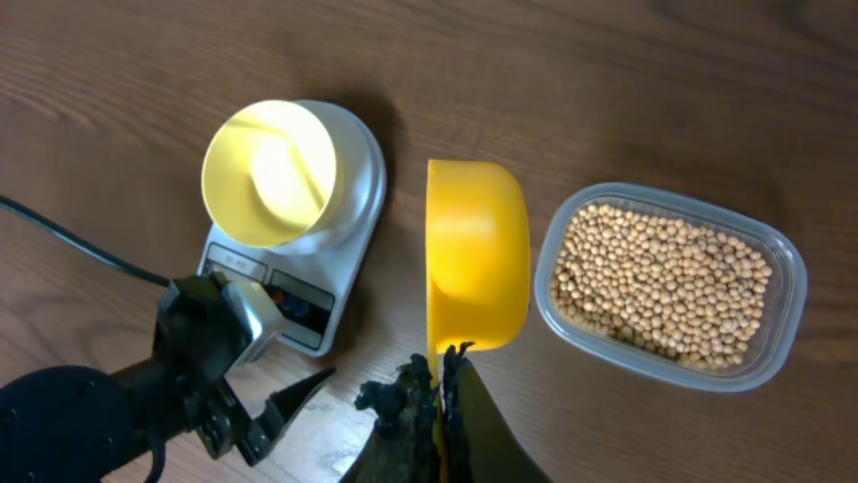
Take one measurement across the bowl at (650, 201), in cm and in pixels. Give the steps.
Actual size: about 12.3 cm
Edge pixels: (641, 373), (698, 200)
Size in pixels = sqrt((698 - 641)^2 + (373 - 200)^2) = 182 px
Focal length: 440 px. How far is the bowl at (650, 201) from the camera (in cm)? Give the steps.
Depth = focal length * actual size / size in pixels = 440 * 12.3 / 182 = 29.7 cm
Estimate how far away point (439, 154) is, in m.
0.40
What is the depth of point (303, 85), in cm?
44.0
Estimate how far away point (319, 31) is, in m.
0.44
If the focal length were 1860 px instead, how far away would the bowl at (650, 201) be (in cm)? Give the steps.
Depth = focal length * actual size / size in pixels = 1860 * 12.3 / 182 = 125.7 cm
